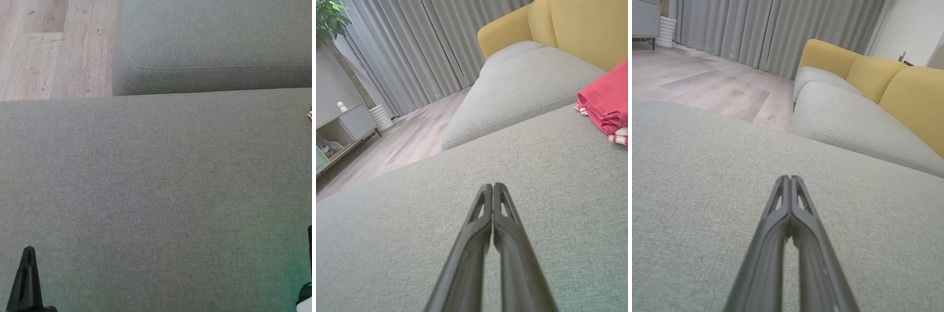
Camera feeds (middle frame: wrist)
further back: pixel 394,62 or pixel 375,265 = pixel 394,62
farthest of pixel 585,168 and pixel 321,121 = pixel 321,121
more remote of pixel 348,90 and pixel 381,72 = pixel 381,72
pixel 568,120 z-depth (m) = 0.3
pixel 375,265 to pixel 568,120 straight line (m) = 0.3
